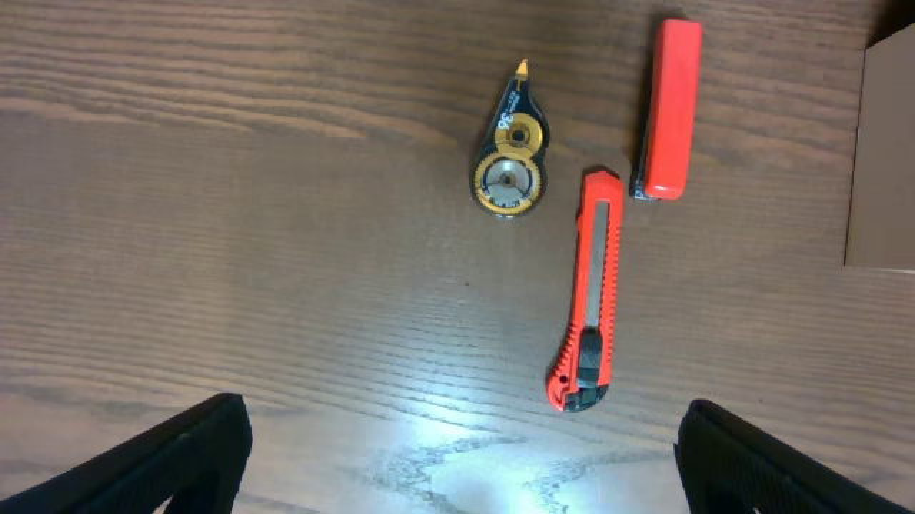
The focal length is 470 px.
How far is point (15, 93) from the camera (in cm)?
32.0
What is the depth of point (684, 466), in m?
0.09
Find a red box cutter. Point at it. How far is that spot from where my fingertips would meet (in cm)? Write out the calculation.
Where the fingertips would meet: pixel (456, 422), depth ~ 9.5 cm
Red box cutter: pixel (579, 376), depth ~ 28.3 cm
Ahead = object depth - fingertip depth = 28.3 - 9.5 = 18.8 cm
Right of the fingertips ~ 7.3 cm
Down from the fingertips ~ 3.9 cm
Straight-line distance = sqrt(ahead**2 + right**2 + down**2) = sqrt(18.8**2 + 7.3**2 + 3.9**2) = 20.5 cm
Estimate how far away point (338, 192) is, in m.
0.30
